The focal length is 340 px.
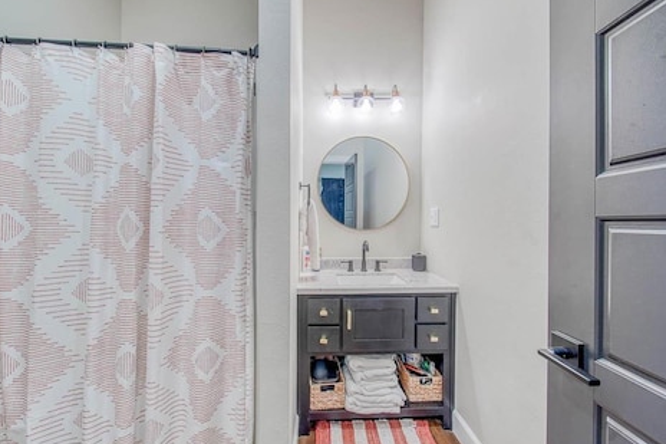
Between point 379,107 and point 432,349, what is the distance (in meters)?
1.77

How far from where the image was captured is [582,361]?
0.74m

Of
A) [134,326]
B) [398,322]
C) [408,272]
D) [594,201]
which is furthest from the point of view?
[408,272]

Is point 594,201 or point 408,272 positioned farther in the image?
point 408,272

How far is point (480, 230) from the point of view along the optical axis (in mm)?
1704

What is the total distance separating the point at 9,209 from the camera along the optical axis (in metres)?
1.35

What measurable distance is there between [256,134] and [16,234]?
103cm

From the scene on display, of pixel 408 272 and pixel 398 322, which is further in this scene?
pixel 408 272

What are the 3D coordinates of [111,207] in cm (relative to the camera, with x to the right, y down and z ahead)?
(-87, -5, 134)

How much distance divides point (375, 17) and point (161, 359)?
105 inches

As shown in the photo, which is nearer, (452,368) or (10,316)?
(10,316)

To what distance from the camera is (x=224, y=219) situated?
1.41m

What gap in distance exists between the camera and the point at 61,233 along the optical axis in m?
1.38

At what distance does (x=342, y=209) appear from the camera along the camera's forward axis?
2.63m

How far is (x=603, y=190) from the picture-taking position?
0.70 m

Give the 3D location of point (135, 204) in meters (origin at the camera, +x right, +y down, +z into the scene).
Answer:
(-0.79, -0.07, 1.36)

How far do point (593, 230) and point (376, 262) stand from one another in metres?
1.89

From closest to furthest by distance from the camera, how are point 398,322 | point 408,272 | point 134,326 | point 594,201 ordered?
point 594,201, point 134,326, point 398,322, point 408,272

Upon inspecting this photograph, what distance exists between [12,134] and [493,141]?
6.60ft

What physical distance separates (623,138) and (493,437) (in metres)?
1.44

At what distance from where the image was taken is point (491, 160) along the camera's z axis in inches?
62.4

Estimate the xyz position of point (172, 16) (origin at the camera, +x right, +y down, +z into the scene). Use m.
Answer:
(-1.04, -1.33, 2.25)

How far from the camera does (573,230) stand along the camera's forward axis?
2.60ft
